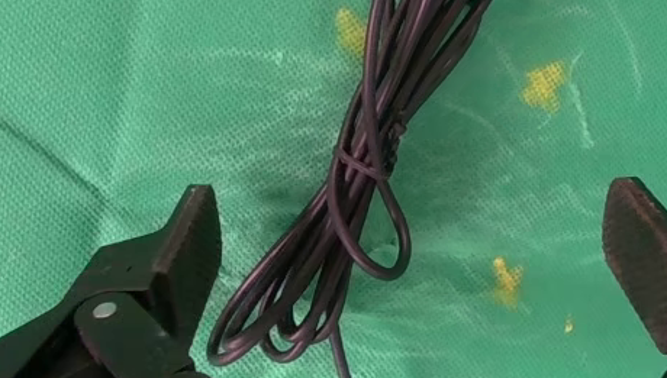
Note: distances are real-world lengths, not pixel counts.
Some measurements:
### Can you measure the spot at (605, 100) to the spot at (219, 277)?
Approx. 4.7 in

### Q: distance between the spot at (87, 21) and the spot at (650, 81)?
Approx. 6.1 in

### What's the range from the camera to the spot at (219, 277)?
Approx. 6.8 in

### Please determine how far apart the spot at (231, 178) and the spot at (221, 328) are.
Approx. 1.5 in

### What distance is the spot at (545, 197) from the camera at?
Approx. 7.2 in

